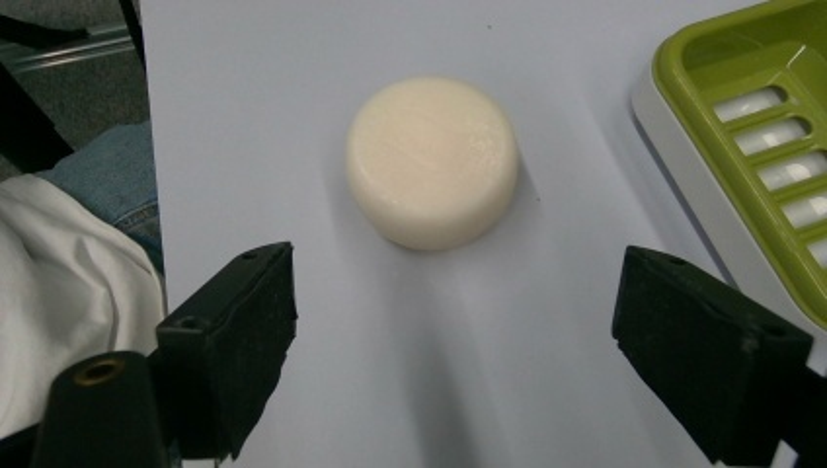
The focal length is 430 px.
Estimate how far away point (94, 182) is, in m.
0.308
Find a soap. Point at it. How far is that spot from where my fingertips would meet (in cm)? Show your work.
Where the fingertips would meet: at (446, 258), depth ≈ 11.2 cm
Soap: at (432, 162), depth ≈ 14.9 cm
Forward = object depth − fingertip depth = 14.9 − 11.2 = 3.7 cm
Right of the fingertips ≈ -0.2 cm
Down from the fingertips ≈ -3.1 cm
Total distance = √(forward² + right² + down²) = √(3.7² + (-0.2)² + (-3.1)²) = 4.8 cm
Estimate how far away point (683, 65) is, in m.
0.173
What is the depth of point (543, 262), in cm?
17.4
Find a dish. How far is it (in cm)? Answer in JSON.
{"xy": [761, 125], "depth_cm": 18.5}
